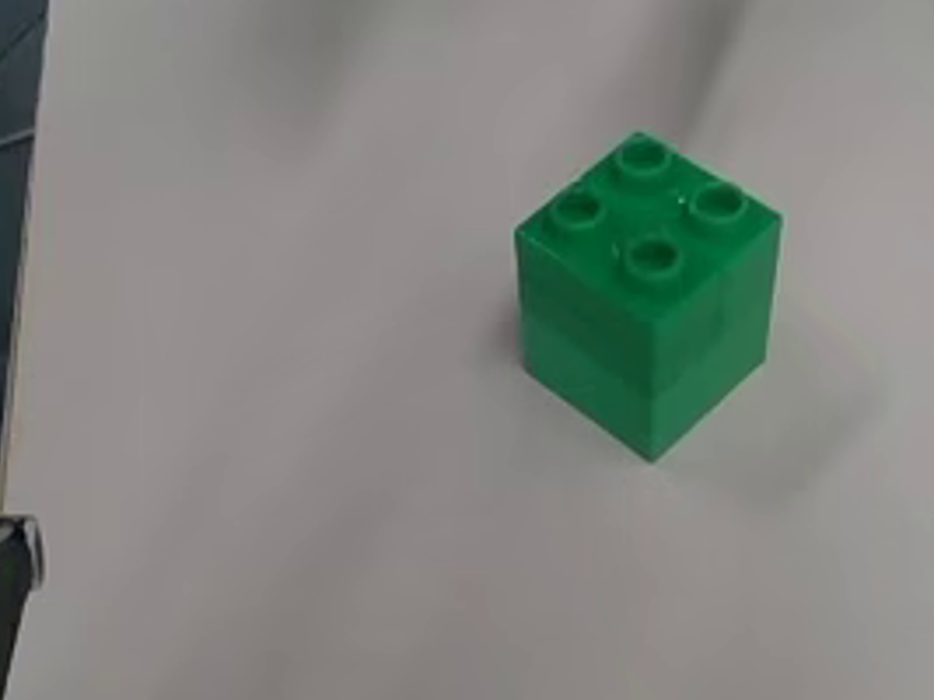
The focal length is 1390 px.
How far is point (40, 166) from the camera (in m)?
0.298
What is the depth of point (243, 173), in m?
0.286
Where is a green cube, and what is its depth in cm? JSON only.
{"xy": [645, 267], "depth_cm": 20.9}
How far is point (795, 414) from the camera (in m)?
0.233
